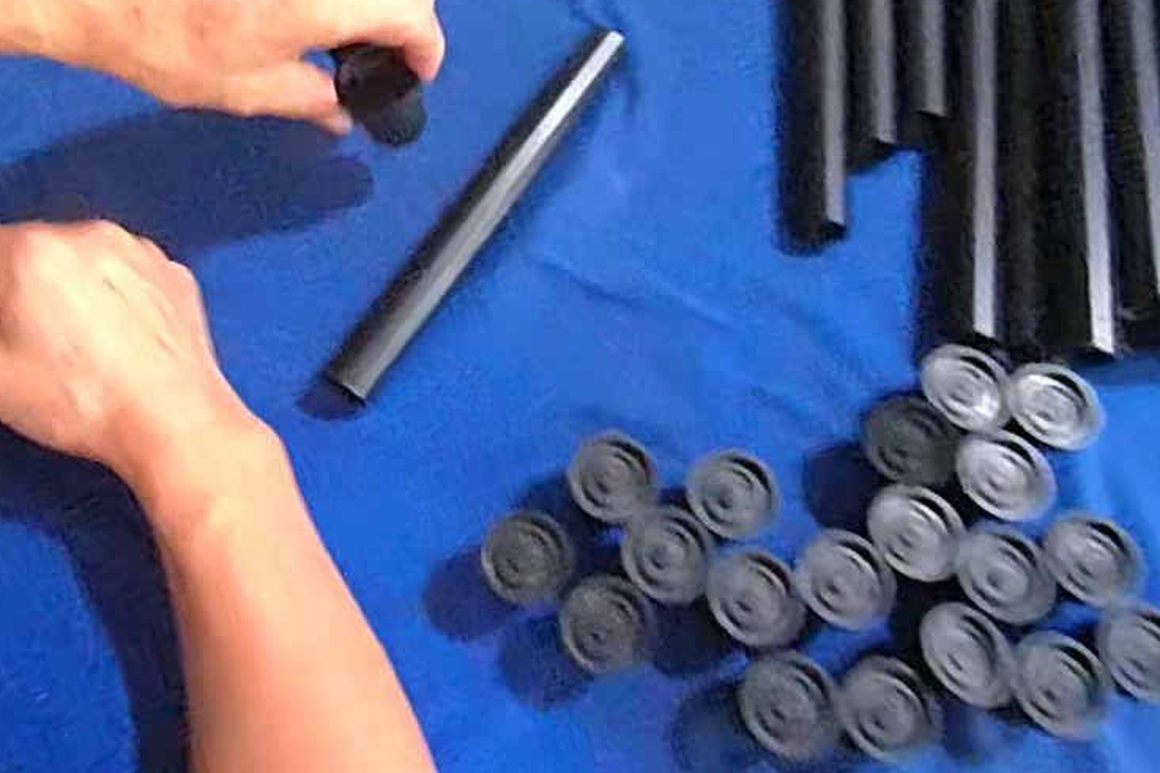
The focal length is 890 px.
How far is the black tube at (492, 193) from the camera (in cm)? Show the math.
Edge pixels: (617, 34), (337, 392)
Actual size ≈ 21.5 cm
Size in pixels = √((617 − 337)² + (392 − 34)²) = 454 px
Depth = focal length × actual size ÷ size in pixels = 890 × 21.5 ÷ 454 = 42.1 cm
